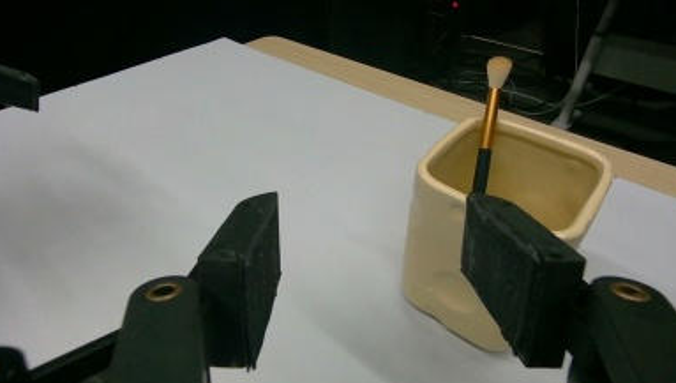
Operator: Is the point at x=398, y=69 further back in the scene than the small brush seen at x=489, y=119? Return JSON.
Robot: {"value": true}
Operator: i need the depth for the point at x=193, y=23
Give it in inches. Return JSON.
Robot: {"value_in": 52.2}
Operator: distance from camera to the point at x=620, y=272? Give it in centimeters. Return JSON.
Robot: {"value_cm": 27.3}
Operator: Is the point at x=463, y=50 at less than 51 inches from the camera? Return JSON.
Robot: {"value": false}
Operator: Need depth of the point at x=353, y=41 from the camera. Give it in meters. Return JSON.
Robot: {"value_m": 1.653}
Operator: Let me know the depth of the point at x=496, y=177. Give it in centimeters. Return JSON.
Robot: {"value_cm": 24.5}
